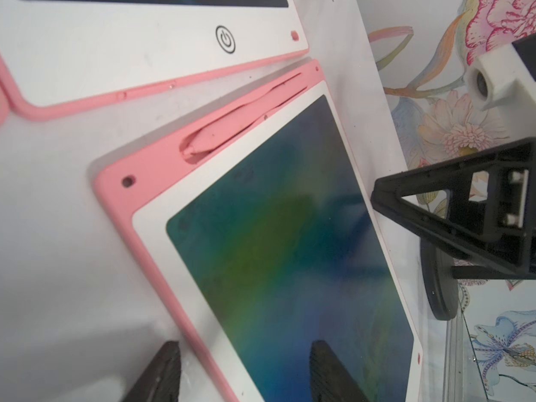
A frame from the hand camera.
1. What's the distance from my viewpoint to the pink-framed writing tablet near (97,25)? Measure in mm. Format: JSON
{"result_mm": 93}
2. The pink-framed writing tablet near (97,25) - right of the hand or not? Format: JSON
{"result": false}
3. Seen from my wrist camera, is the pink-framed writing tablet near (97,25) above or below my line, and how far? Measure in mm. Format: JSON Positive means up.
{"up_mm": 92}
